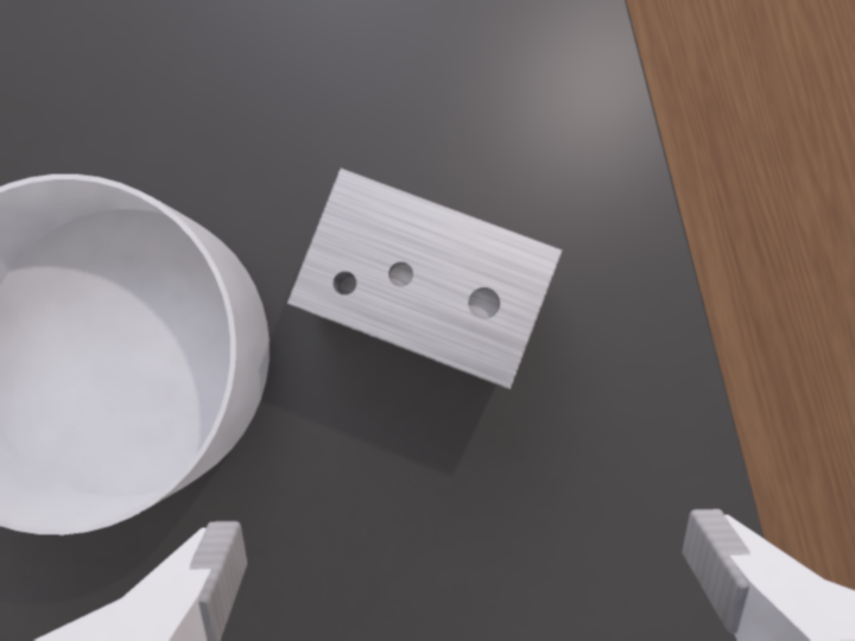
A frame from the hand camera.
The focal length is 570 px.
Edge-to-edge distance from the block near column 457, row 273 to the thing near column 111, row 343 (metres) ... 0.024
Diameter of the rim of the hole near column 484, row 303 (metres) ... 0.013
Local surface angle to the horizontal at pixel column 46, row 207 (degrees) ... 88
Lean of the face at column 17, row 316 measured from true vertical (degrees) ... 90
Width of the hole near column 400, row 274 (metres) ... 0.010
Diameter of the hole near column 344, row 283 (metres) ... 0.010
